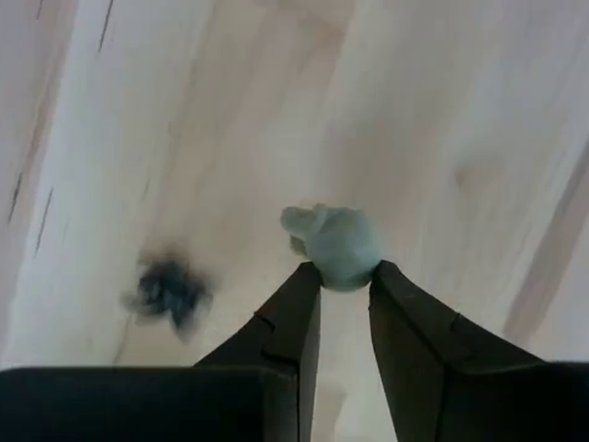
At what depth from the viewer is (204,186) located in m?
0.14

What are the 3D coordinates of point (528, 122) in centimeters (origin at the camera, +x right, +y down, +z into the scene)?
(7.8, -3.3, 12.9)

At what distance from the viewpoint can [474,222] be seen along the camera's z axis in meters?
0.14

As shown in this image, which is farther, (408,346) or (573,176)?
(573,176)

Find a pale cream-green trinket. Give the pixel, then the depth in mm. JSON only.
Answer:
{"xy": [335, 243], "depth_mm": 103}

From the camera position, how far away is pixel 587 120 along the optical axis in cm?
12.7

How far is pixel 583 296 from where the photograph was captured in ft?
0.45

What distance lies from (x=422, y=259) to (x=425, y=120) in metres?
0.05

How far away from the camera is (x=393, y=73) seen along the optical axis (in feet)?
0.43

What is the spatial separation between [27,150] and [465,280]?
6.48 inches

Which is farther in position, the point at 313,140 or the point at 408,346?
the point at 313,140

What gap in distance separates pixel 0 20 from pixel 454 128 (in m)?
0.16

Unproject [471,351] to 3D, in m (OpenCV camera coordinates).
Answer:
(0.028, 0.021, 0.062)

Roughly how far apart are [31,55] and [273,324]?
0.447 ft

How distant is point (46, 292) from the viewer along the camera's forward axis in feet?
0.51

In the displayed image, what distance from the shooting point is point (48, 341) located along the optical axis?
6.28 inches

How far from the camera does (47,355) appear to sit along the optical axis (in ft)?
0.53
